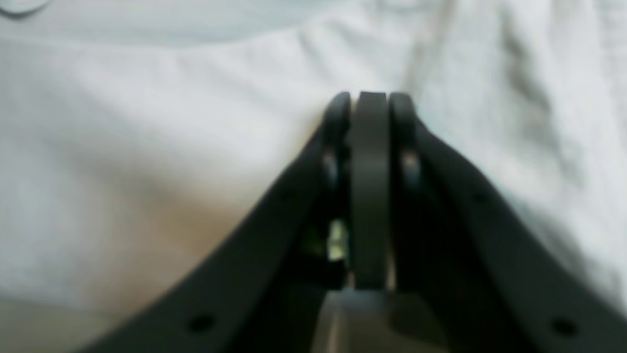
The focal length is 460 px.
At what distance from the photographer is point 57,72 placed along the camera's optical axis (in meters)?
0.13

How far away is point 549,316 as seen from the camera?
0.06 m

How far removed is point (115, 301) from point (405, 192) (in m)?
0.08

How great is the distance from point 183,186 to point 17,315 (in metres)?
0.05

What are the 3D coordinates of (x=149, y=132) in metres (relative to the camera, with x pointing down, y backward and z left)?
(-0.012, -0.127, 0.042)

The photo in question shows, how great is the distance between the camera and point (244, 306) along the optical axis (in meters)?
0.06

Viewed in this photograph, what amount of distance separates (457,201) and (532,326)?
0.03 meters

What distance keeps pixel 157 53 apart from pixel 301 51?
40 millimetres

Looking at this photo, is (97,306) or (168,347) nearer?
(168,347)

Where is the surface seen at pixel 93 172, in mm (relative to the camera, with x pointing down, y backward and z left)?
(-1, -129, 56)

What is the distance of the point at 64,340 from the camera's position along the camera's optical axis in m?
0.12

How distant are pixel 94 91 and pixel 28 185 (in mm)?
29

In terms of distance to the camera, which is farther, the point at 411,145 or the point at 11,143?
the point at 11,143

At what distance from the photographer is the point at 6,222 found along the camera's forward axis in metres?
0.13

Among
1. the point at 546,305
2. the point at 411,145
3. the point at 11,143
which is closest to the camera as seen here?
the point at 546,305

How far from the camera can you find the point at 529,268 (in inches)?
2.48

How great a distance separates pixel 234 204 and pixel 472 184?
0.06 meters

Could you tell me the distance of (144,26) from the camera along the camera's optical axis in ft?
0.44

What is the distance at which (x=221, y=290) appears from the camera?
66 mm

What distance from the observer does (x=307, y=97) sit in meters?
0.13

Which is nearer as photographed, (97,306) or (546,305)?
(546,305)

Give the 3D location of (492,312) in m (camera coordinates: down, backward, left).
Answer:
(0.020, -0.063, -0.026)

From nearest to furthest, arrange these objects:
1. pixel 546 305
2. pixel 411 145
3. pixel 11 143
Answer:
pixel 546 305, pixel 411 145, pixel 11 143
